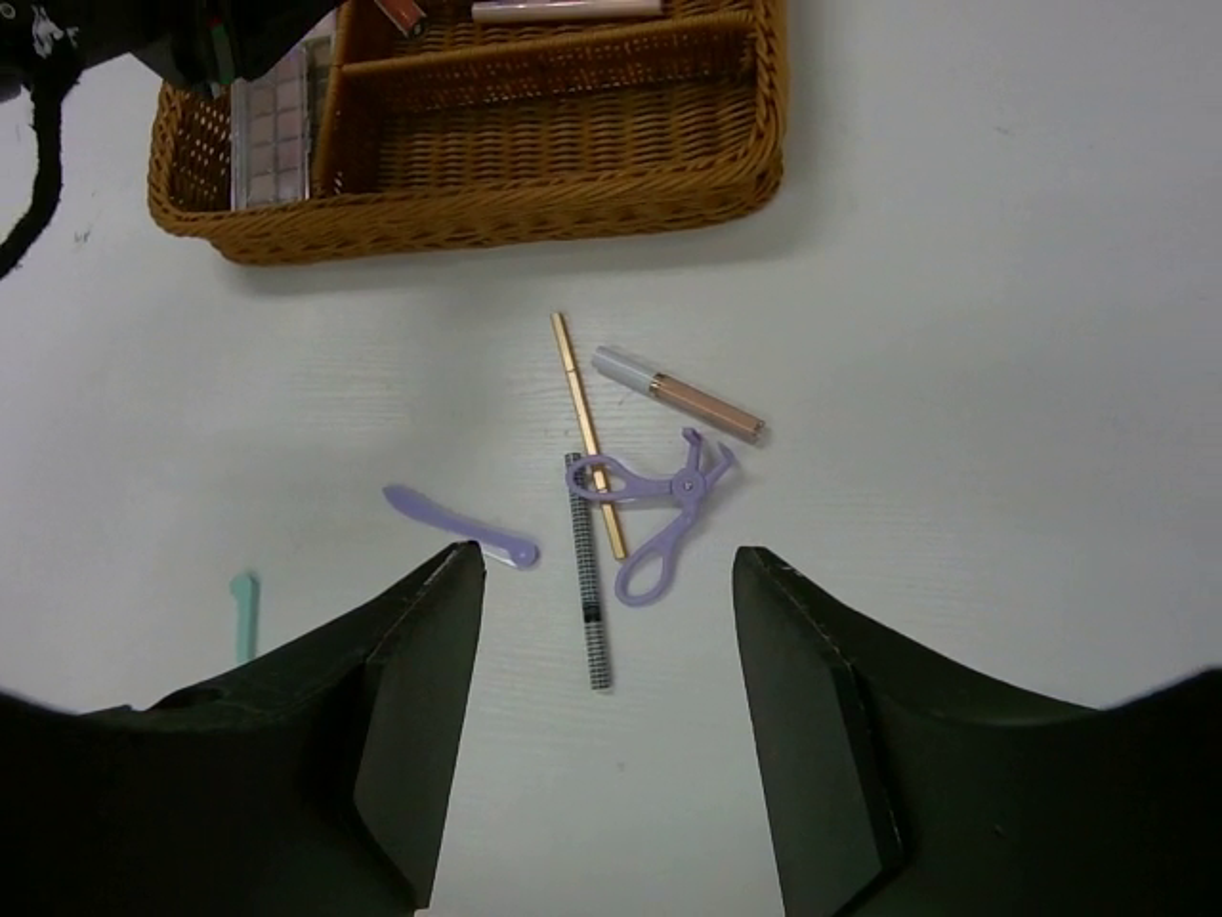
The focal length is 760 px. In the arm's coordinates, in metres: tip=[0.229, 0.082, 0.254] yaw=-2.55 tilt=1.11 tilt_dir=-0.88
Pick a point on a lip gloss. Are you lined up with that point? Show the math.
Lip gloss: at (652, 383)
Where the gripper would land if lowered vertically: (713, 612)
Offset right in the picture ≈ -0.028 m
Offset up in the picture ≈ 0.125 m
Picture right, in the arm's axes = (cos(yaw), sin(yaw)) = (cos(-2.55), sin(-2.55)) = (-0.830, -0.558)
Picture up, in the arm's axes = (-sin(yaw), cos(yaw)) = (0.558, -0.830)
Move = offset right × picture right + offset up × picture up = -0.028 × (-0.830, -0.558) + 0.125 × (0.558, -0.830) = (0.093, -0.088) m
New position = tip + move = (0.229, 0.082) + (0.093, -0.088) = (0.322, -0.006) m
Length of the move = √(0.093² + (-0.088)²) = 0.128 m
Lined up (within 0.02 m)? 0.128 ≥ 0.02, so no
